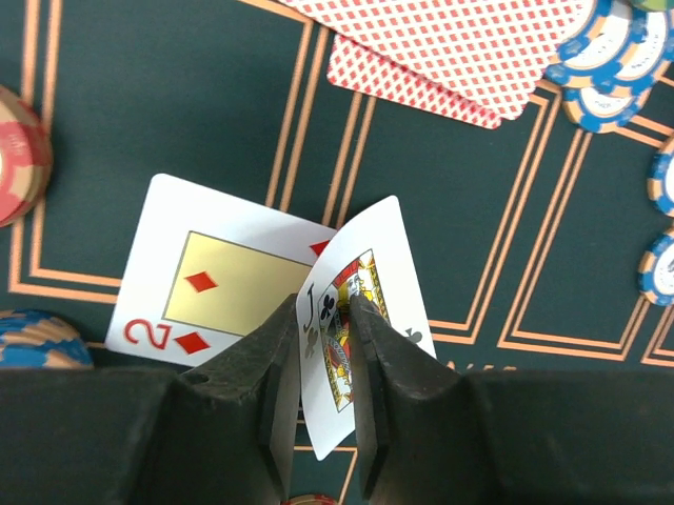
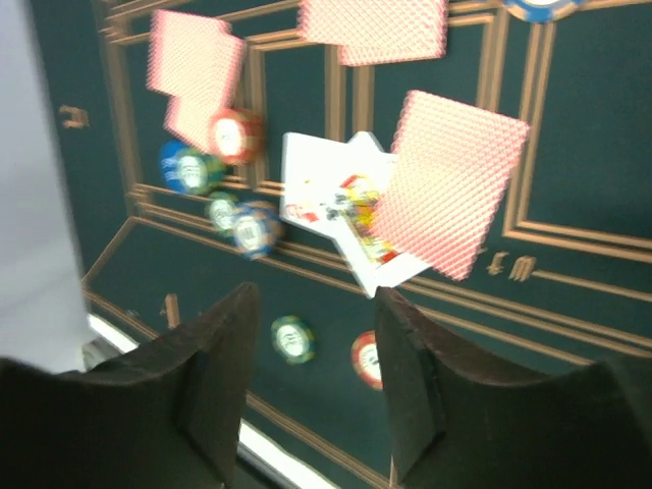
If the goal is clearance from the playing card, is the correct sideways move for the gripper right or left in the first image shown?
right
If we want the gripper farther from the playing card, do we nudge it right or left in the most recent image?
left
